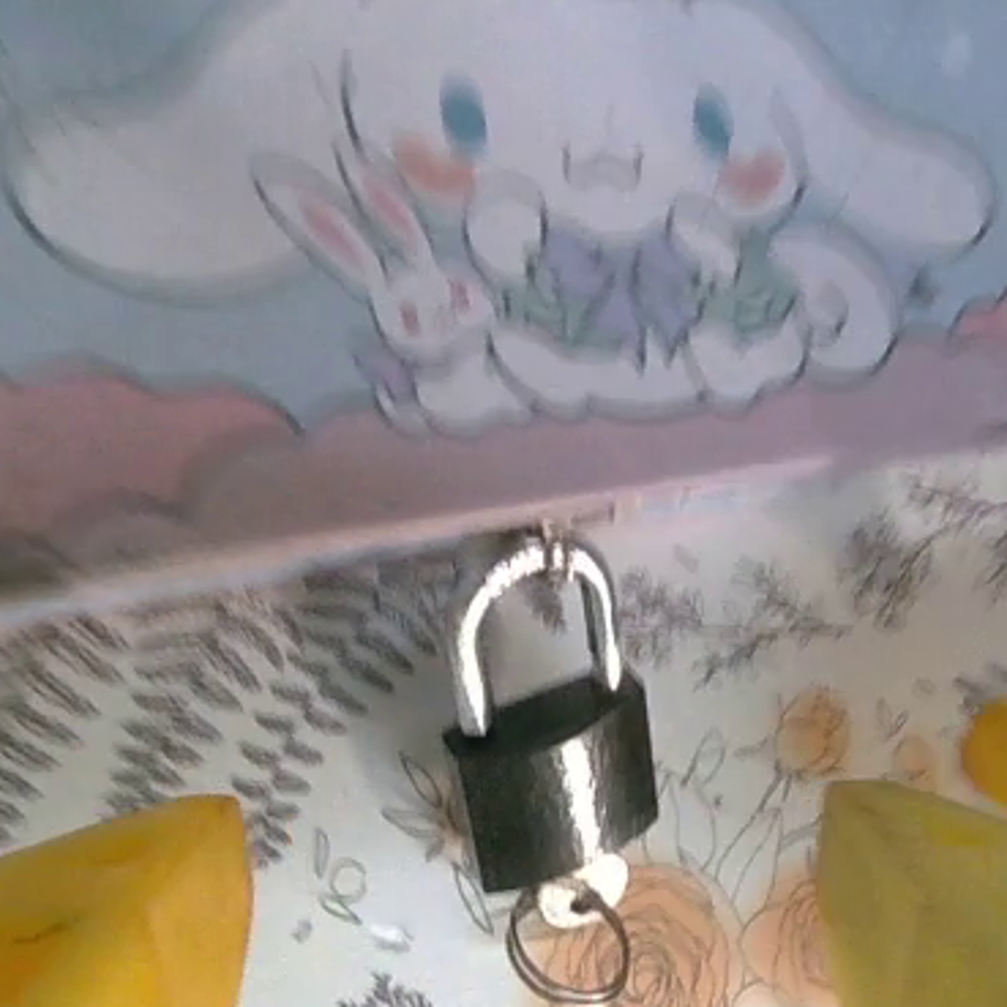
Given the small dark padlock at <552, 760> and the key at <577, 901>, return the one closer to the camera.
Looks like the small dark padlock.

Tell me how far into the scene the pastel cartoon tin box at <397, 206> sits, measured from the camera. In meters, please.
Maybe 0.117 m.

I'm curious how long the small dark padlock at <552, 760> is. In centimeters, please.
It measures roughly 5.1 cm.

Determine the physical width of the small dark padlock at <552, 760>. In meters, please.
Probably around 0.032 m.

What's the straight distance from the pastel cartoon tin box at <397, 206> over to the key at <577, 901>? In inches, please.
That's roughly 4.9 in.

